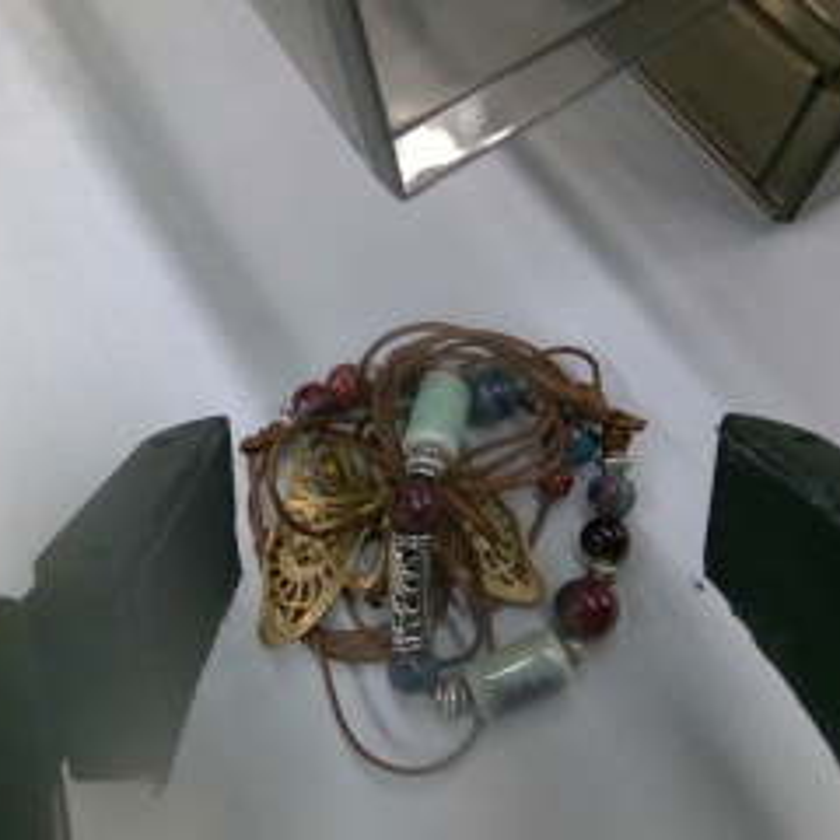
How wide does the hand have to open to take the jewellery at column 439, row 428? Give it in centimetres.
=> 6.3 centimetres
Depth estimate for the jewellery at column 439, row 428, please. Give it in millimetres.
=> 122 millimetres
